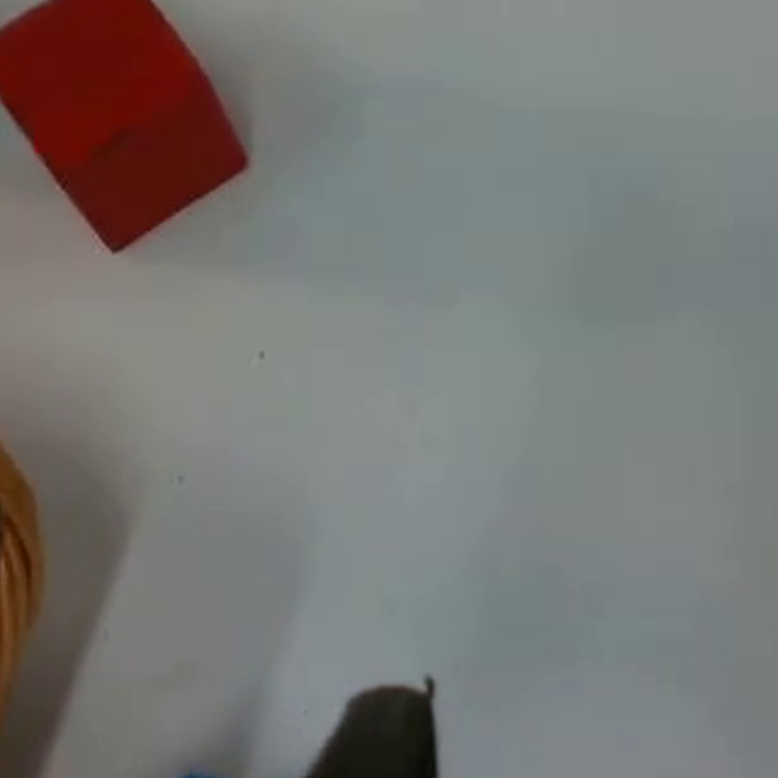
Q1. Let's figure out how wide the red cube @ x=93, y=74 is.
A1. Approx. 5 centimeters.

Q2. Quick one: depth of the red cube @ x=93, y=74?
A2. Approx. 40 centimeters.

